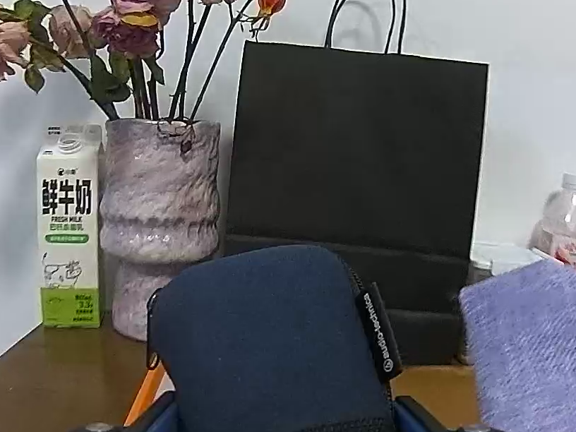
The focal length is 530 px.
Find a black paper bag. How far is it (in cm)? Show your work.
Pixel: (355, 153)
Opposite edges: (229, 186), (473, 211)
Apparent size = √((473 − 229)² + (211 − 186)²) = 245 px
True size ≈ 25.1 cm
Depth = focal length × true size ÷ apparent size = 530 × 25.1 ÷ 245 = 54.3 cm
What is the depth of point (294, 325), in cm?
14.2
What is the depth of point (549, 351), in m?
0.181
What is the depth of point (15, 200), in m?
0.658
